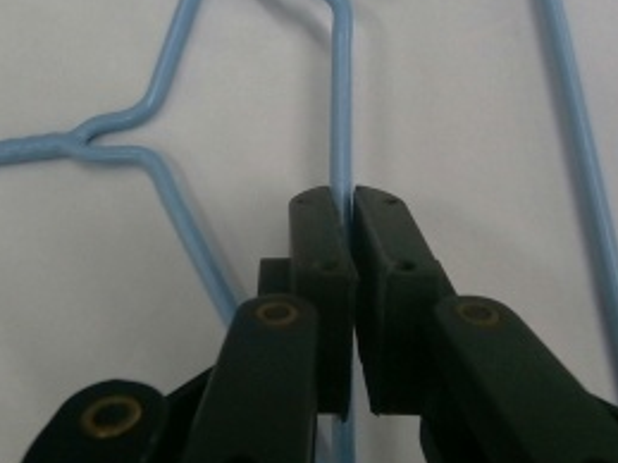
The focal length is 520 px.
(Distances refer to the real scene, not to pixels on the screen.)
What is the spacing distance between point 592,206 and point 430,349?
0.071m

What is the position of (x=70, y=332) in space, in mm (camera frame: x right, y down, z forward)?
(-54, 23, 117)

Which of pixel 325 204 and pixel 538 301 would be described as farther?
pixel 538 301

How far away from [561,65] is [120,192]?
0.357ft

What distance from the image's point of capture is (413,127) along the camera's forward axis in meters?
0.122

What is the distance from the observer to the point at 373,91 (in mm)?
123

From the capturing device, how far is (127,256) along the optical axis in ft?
0.391

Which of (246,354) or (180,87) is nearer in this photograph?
(246,354)

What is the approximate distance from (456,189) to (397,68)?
33mm

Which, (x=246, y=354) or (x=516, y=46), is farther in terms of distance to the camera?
(x=516, y=46)

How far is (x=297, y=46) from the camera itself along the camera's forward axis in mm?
125

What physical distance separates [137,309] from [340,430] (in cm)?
5.2

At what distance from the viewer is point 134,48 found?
0.125m

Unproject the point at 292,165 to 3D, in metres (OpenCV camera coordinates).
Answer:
(-0.004, -0.015, 0.121)

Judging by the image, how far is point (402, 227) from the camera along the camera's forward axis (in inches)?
3.31

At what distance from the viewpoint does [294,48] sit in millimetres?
125

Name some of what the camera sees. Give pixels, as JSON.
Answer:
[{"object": "hanger", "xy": [340, 103]}]

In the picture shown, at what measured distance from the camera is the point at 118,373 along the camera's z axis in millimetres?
116
